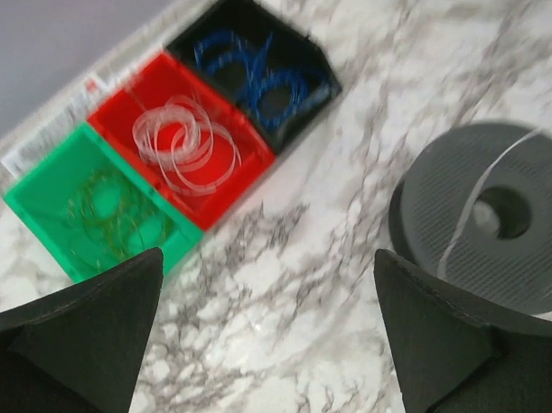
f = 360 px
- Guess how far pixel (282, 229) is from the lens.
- 42.9 cm.
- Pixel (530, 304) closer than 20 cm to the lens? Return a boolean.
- False
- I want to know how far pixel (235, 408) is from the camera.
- 38.4 cm.
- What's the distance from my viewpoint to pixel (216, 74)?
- 48.4 cm.
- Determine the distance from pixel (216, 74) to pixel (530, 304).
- 44.9 cm.
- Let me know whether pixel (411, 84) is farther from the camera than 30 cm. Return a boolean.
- True
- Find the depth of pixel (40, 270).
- 44.6 cm.
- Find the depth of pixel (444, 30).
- 47.5 cm.
